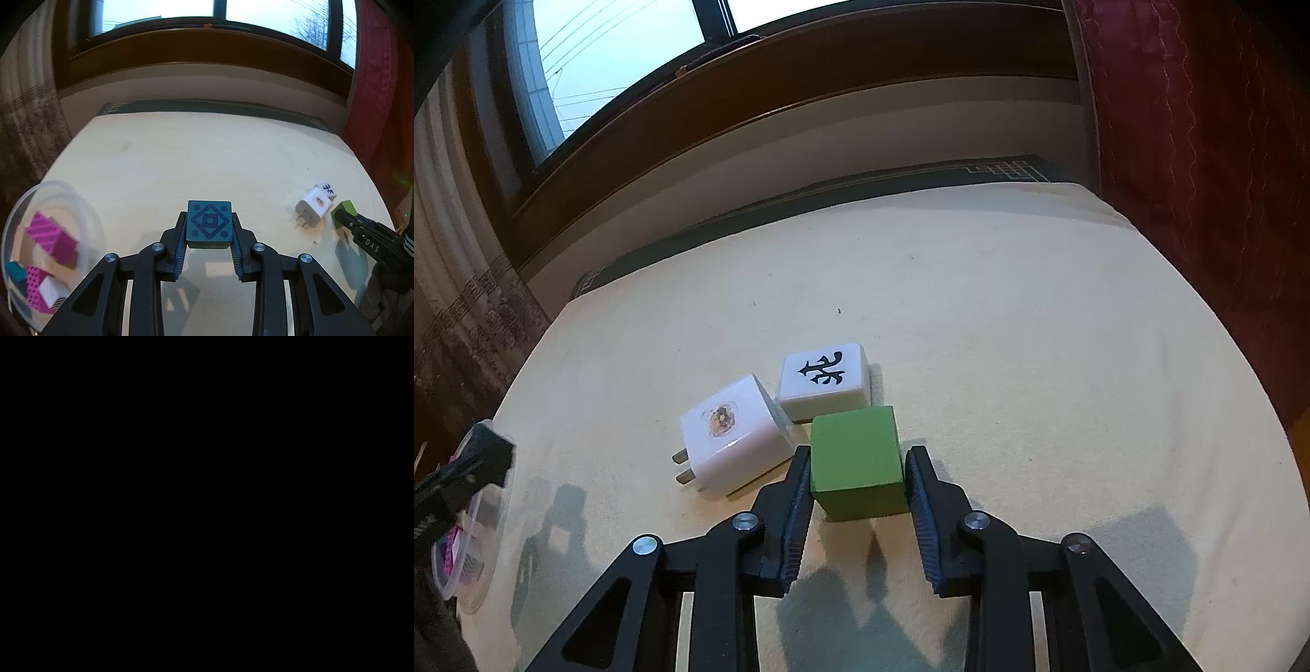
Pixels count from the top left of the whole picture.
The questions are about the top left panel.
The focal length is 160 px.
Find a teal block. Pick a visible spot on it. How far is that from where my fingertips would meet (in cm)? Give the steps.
Where the fingertips would meet: pixel (206, 216), depth ≈ 13.1 cm
Teal block: pixel (209, 224), depth ≈ 9.6 cm
Forward = object depth − fingertip depth = 9.6 − 13.1 = -3.5 cm
Right of the fingertips ≈ 0.2 cm
Down from the fingertips ≈ -0.4 cm
Distance = √(forward² + right² + down²) = √((-3.5)² + 0.2² + (-0.4)²) = 3.5 cm
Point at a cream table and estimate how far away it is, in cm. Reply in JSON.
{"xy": [207, 155], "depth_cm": 26.1}
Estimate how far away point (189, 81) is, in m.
0.409
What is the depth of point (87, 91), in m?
0.393
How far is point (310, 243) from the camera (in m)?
0.156
